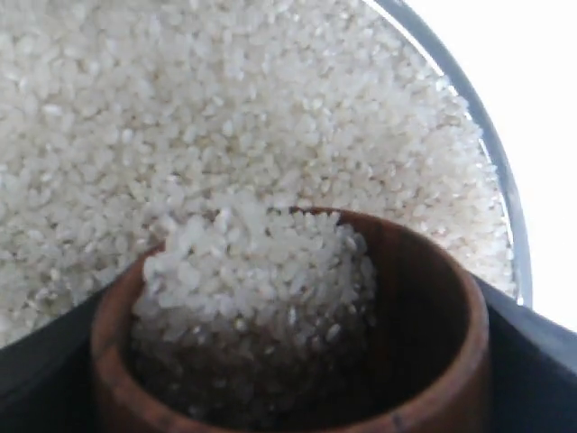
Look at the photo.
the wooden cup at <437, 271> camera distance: 0.100 metres.
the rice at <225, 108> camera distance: 0.122 metres.
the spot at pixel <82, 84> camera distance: 0.110 metres.
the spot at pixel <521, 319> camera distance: 0.081 metres.
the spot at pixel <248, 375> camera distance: 0.093 metres.
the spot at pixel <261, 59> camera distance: 0.125 metres.
